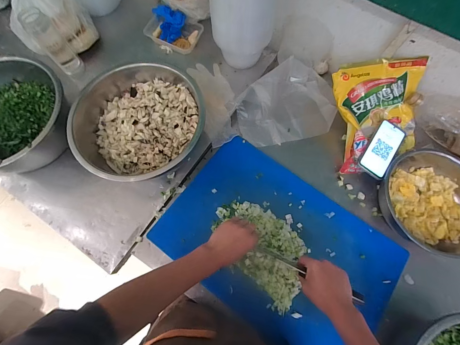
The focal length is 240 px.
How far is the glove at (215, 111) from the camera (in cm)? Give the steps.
Opposite edges: (197, 63), (222, 145)
True size parallel to the image plane ≈ 24.2 cm
Size in pixels = √((222 - 197)² + (145 - 63)²) = 86 px
Distance from the camera = focal length × true size / size in pixels = 240 × 24.2 / 86 = 67.5 cm
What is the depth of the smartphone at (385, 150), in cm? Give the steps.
Opposite edges: (396, 125), (368, 173)
True size parallel to the image plane ≈ 14.9 cm
Size in pixels = √((396 - 368)² + (173 - 125)²) = 56 px
Distance from the camera = focal length × true size / size in pixels = 240 × 14.9 / 56 = 63.9 cm
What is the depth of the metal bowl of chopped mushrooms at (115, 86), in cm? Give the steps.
Opposite edges: (66, 123), (205, 122)
True size parallel to the image plane ≈ 35.9 cm
Size in pixels = √((205 - 66)² + (123 - 122)²) = 139 px
Distance from the camera = focal length × true size / size in pixels = 240 × 35.9 / 139 = 62.0 cm
